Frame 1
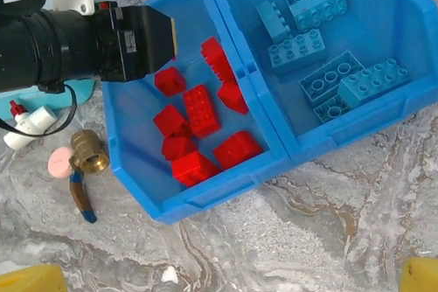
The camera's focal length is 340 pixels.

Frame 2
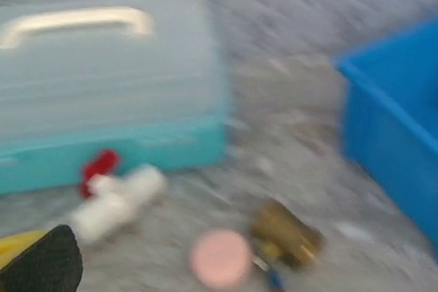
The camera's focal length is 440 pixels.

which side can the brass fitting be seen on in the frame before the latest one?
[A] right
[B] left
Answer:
B
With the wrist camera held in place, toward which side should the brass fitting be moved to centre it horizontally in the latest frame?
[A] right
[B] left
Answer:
B
